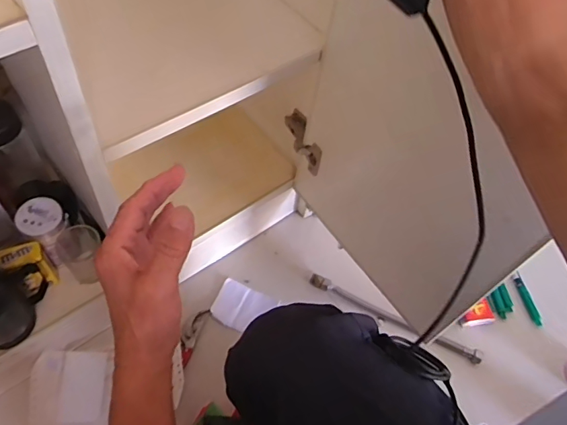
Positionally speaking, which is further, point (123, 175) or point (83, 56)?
point (123, 175)

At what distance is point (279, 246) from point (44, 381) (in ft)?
1.448

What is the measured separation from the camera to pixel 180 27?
590 mm

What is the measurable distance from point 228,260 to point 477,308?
451 millimetres

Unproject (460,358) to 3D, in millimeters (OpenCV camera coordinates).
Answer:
(299, 248, 805)

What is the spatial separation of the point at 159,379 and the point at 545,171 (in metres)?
0.307

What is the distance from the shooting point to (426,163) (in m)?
0.620

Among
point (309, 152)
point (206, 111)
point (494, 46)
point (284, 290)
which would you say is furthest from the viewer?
point (284, 290)

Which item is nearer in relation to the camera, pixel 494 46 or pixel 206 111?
pixel 494 46

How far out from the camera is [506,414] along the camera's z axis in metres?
0.781

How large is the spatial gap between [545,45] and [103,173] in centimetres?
39.1

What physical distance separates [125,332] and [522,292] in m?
0.761

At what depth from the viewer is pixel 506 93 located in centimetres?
31.7

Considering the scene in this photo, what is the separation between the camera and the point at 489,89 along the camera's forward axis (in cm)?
32.6

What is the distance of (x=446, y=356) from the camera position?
80.4 cm

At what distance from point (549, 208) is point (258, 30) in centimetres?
41.3

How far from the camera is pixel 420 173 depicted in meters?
0.636

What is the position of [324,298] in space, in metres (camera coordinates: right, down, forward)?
(0.073, 0.154, 0.834)

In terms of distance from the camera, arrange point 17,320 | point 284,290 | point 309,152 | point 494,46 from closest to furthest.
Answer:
point 494,46
point 17,320
point 309,152
point 284,290

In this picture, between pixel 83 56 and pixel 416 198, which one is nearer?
pixel 83 56

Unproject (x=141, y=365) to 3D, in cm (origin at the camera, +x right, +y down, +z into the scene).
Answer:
(-10.3, 11.1, 33.3)

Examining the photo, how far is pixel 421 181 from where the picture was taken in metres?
0.645

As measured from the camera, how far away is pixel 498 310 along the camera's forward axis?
85.7 cm
